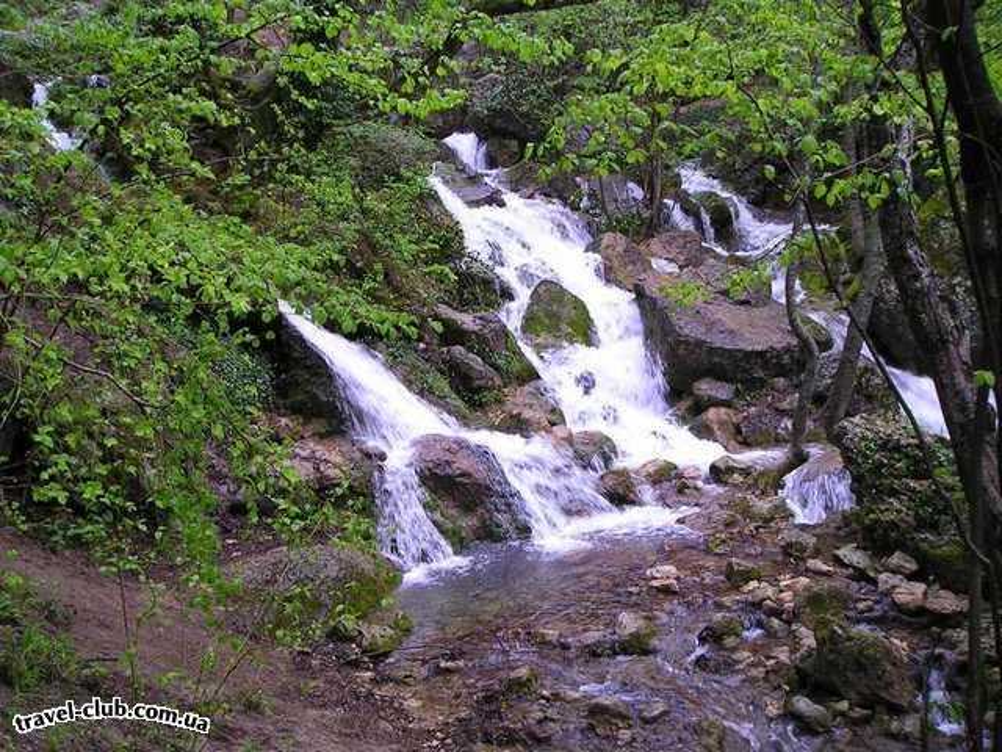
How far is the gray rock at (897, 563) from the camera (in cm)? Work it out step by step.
Edge pixels: (882, 559), (918, 570)
Physical size ≈ 37.8 cm
Size in pixels = √((918 - 882)² + (570 - 559)²) = 38 px
Focal length ≈ 800 px
Depth = focal length × physical size / size in pixels = 800 × 37.8 / 38 = 795.8 cm
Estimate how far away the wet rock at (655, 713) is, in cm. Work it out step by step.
Edge pixels: (638, 711), (669, 711)
Physical size ≈ 22.7 cm
Size in pixels = 669 - 638 = 31 px
Depth = focal length × physical size / size in pixels = 800 × 22.7 / 31 = 585.8 cm
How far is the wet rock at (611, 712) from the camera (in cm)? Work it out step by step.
Edge pixels: (585, 717), (632, 717)
Physical size ≈ 33.4 cm
Size in pixels = 632 - 585 = 47 px
Depth = focal length × physical size / size in pixels = 800 × 33.4 / 47 = 568.5 cm
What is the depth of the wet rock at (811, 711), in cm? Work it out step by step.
Edge pixels: (785, 702), (831, 726)
Physical size ≈ 36.0 cm
Size in pixels = √((831 - 785)² + (726 - 702)²) = 52 px
Depth = focal length × physical size / size in pixels = 800 × 36.0 / 52 = 553.8 cm
